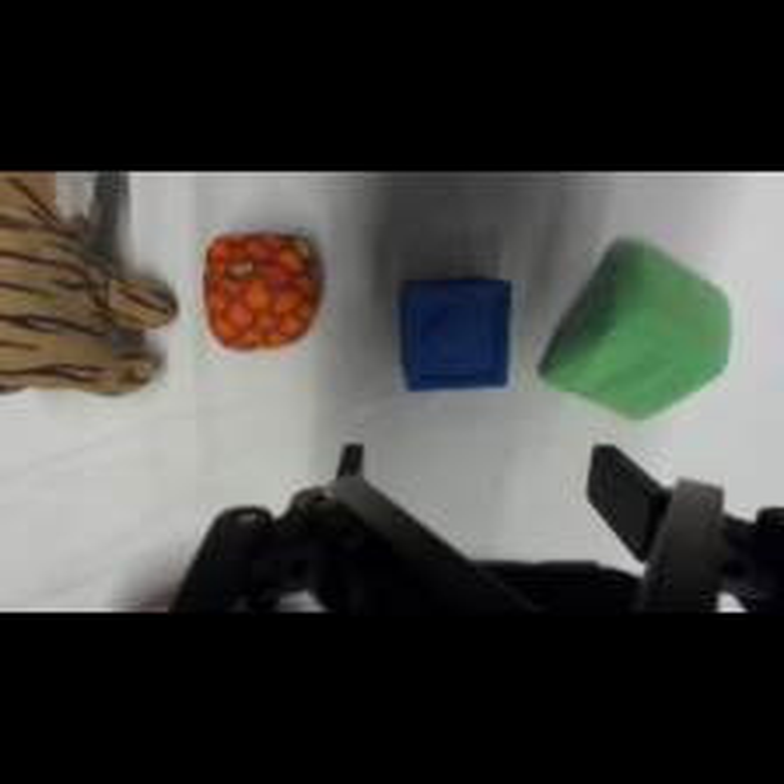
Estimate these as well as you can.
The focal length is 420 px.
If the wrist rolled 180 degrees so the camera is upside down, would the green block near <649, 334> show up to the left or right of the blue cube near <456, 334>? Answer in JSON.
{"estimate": "left"}
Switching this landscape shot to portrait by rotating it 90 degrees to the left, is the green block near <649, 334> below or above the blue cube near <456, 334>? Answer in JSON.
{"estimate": "above"}
